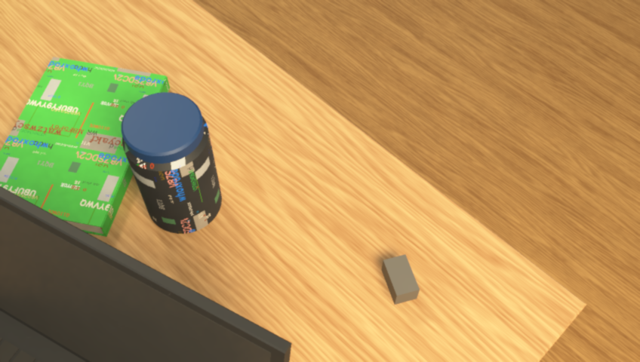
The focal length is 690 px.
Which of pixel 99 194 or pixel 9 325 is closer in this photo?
pixel 9 325

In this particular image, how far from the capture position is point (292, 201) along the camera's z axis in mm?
714

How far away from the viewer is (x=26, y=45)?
2.715 ft

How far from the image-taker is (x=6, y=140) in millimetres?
727

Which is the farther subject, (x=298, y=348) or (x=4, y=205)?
(x=298, y=348)

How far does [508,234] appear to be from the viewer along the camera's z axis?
5.686ft

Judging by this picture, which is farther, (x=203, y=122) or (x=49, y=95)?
(x=49, y=95)

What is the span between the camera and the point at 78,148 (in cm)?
72.2

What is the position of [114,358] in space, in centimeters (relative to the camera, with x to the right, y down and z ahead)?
(-16.7, 14.4, 56.2)

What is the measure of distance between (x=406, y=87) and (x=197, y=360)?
1.598 m

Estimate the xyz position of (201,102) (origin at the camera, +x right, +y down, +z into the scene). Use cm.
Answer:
(-13.3, -8.8, 78.3)

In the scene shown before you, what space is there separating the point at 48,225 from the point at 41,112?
0.339 m

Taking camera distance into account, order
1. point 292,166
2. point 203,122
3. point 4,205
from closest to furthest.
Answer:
point 4,205, point 203,122, point 292,166

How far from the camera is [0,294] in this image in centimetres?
59.8

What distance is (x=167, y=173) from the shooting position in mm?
596

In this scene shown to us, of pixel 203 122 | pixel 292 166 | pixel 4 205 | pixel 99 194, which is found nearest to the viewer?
pixel 4 205

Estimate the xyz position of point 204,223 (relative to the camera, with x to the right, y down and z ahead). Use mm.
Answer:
(-114, 42, 685)

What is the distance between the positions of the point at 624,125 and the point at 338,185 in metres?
1.466

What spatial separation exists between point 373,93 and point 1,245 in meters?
1.541

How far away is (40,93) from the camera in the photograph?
76.1 centimetres

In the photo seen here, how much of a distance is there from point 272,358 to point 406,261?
0.264m

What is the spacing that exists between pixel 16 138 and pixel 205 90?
207mm

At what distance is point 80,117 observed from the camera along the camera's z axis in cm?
74.5
